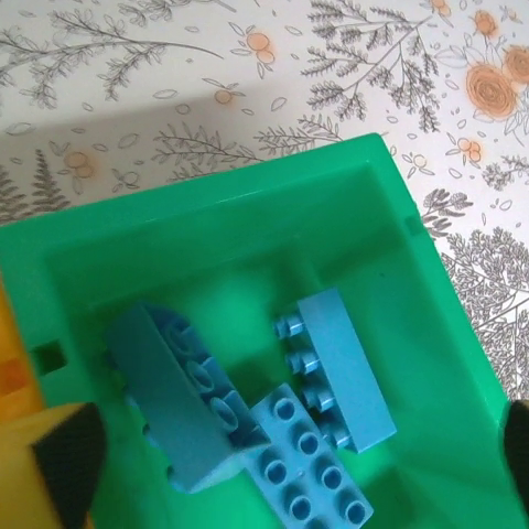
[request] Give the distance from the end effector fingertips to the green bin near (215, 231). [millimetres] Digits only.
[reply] 78
